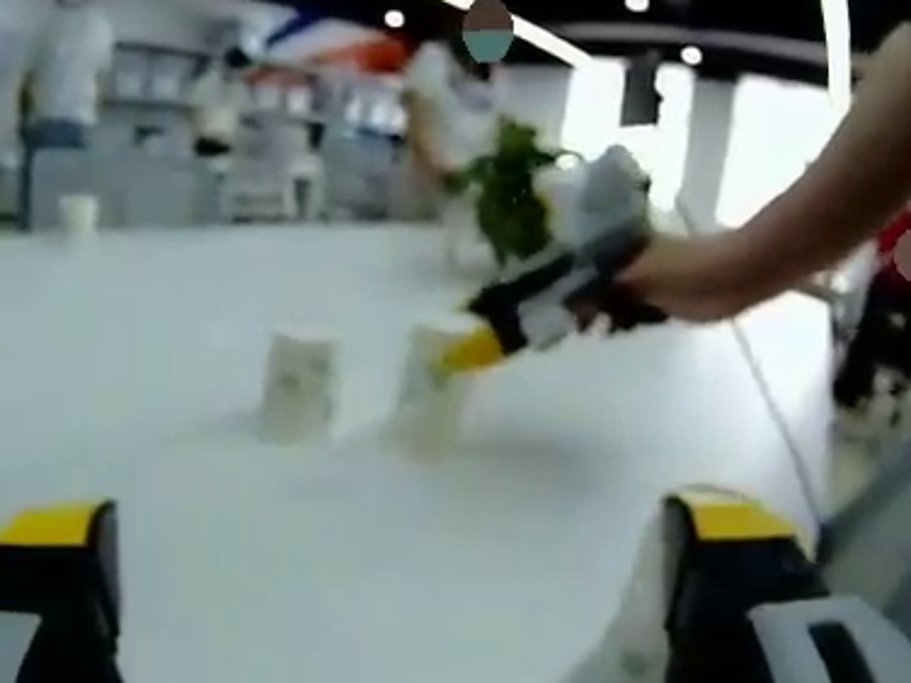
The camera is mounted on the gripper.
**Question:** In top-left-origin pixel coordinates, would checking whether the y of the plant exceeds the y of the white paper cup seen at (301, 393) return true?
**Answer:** no

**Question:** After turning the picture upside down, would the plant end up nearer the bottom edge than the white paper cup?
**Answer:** yes

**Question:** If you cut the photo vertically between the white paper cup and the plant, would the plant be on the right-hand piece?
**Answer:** yes

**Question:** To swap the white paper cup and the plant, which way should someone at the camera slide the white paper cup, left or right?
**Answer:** right

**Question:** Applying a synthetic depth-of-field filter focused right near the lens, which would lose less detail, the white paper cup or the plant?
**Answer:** the white paper cup

